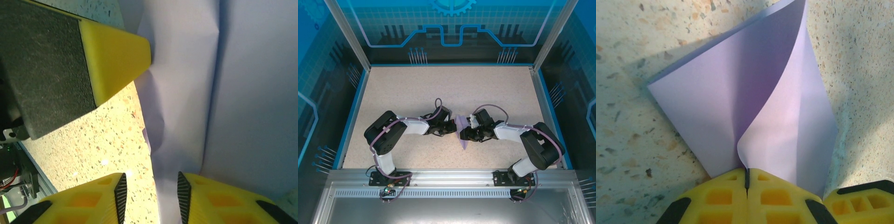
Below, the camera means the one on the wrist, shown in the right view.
sideways move to the paper located at (726, 93) (mm) ... 9 left
fingertip plane to the paper located at (726, 93) (mm) ... 7
up-down alignment to the paper located at (726, 93), tool frame (mm) ... 44 up
